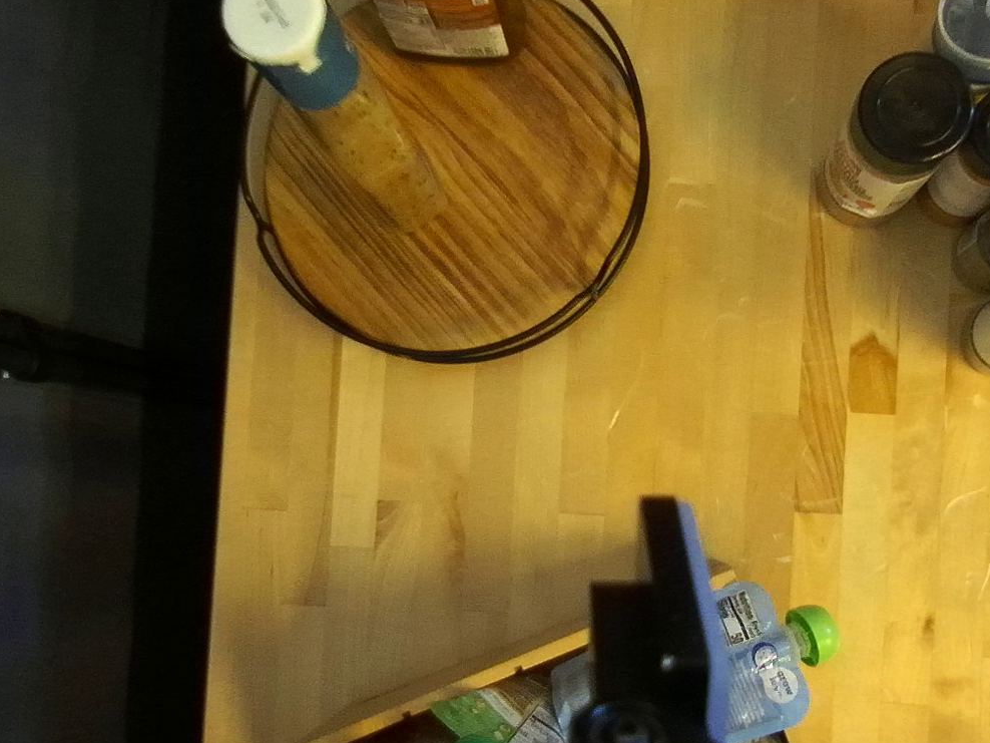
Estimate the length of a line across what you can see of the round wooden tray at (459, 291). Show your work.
Actual size ≈ 17.9 cm
Edge pixels: (440, 63), (468, 360)
Apparent size = √((468 − 440)² + (360 − 63)²) = 298 px
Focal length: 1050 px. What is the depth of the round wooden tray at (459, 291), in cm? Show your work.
Depth = focal length × actual size ÷ apparent size = 1050 × 17.9 ÷ 298 = 63.1 cm
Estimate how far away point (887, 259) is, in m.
0.629
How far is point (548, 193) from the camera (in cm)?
62.3
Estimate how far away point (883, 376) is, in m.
0.628
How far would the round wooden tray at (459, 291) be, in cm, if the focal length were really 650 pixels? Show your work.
Depth = focal length × actual size ÷ apparent size = 650 × 17.9 ÷ 298 = 39.0 cm
